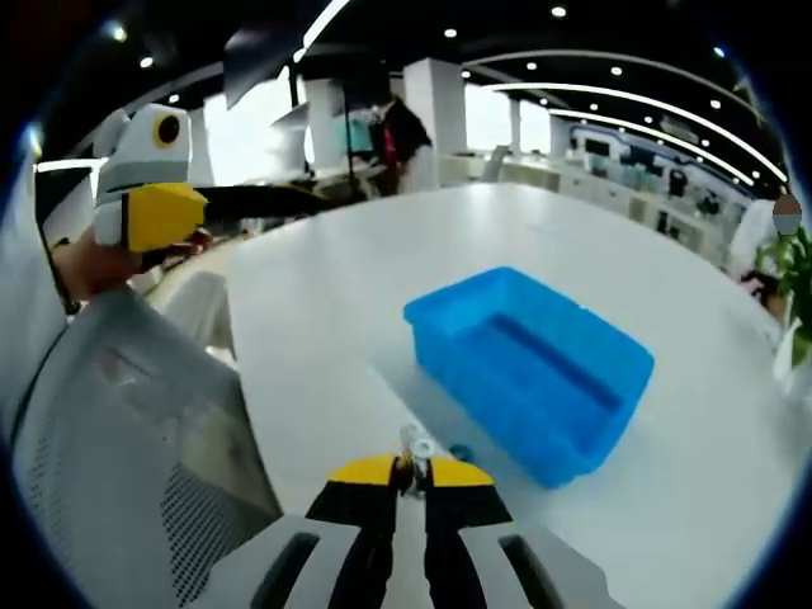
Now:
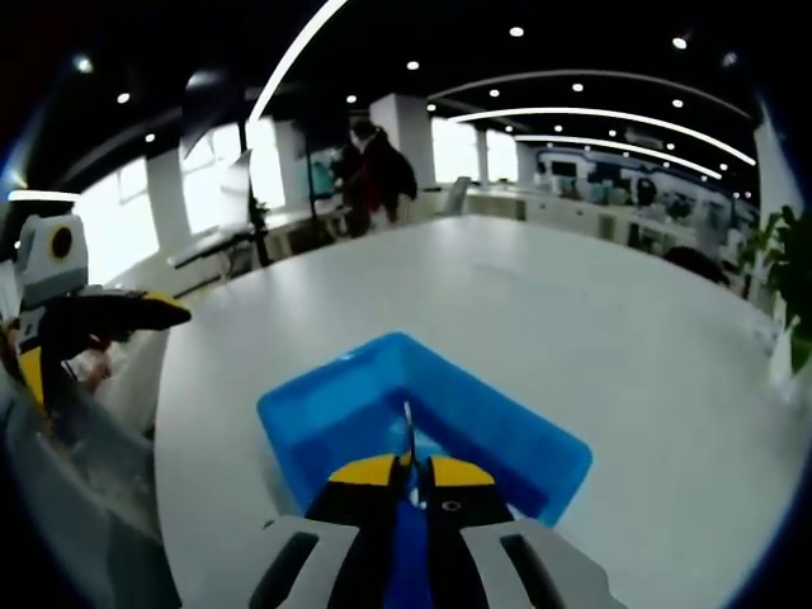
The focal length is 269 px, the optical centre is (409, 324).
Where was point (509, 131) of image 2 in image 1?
[543, 104]
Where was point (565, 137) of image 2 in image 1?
[600, 116]
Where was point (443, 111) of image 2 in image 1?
[478, 78]
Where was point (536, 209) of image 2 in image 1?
[569, 185]
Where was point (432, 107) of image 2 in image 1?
[466, 74]
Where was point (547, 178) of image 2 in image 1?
[580, 154]
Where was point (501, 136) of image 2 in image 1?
[535, 108]
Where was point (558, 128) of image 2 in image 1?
[594, 107]
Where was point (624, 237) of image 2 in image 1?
[654, 224]
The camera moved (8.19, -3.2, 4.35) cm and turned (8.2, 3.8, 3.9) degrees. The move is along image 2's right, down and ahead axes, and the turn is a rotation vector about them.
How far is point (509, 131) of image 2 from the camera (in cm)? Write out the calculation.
Same point in image 1: (543, 104)
Lens distortion: too large to triangulate
Estimated depth: about 447.0 cm
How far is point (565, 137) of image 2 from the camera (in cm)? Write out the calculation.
Same point in image 1: (600, 116)
Lens distortion: too large to triangulate
Estimated depth: about 374.0 cm
